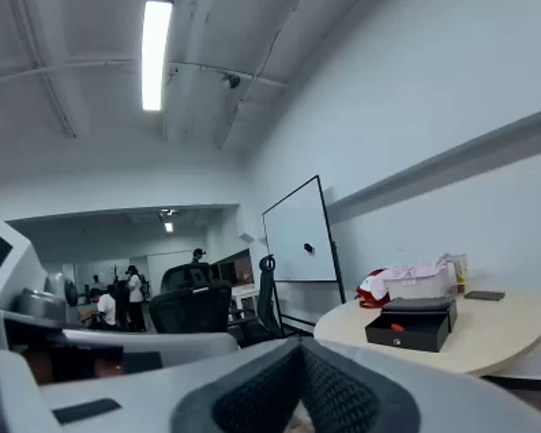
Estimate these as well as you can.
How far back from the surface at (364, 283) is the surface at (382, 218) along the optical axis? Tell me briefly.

Depth difference is 16.1 inches.

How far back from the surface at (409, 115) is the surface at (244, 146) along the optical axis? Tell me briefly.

Depth difference is 101.6 inches.

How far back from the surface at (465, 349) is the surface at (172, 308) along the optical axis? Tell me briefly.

Depth difference is 25.7 inches.

